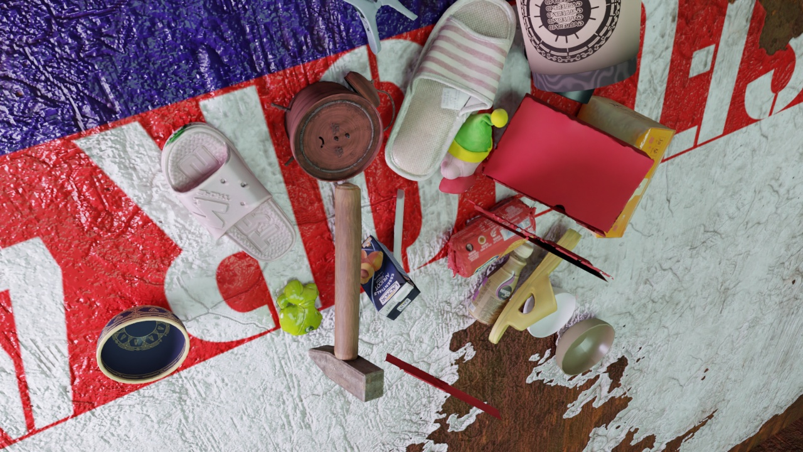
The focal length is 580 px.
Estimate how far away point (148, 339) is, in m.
0.747
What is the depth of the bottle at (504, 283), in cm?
106.0
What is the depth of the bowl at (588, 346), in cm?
131.4
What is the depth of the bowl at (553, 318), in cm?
117.5
